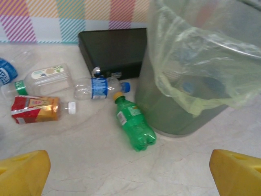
For the green bottle at (137,125), the width is six centimetres.
Tip to tip, the green bottle at (137,125) measures about sixteen centimetres.
The straight-line distance between the bin at (171,110) and the red-labelled bottle at (34,109) is twenty-nine centimetres.
